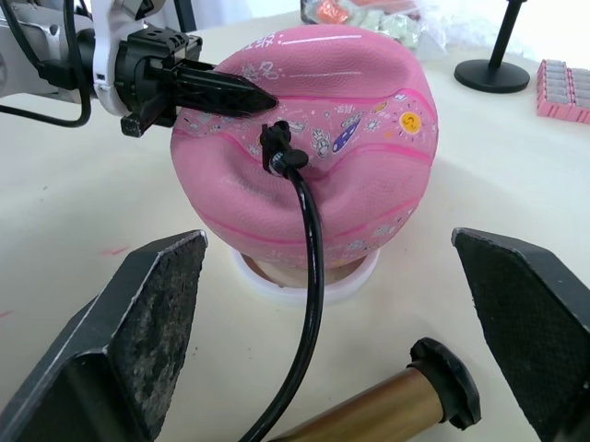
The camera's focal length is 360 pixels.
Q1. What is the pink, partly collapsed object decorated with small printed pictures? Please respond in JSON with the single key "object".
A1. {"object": "deflated ball"}

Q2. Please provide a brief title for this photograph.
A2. Robotic Workspace with Deflated Pink Ball

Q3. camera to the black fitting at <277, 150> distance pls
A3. 0.195 m

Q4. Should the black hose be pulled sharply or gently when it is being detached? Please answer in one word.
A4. Gently

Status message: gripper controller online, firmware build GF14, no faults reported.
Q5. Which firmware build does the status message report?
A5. Build GF14

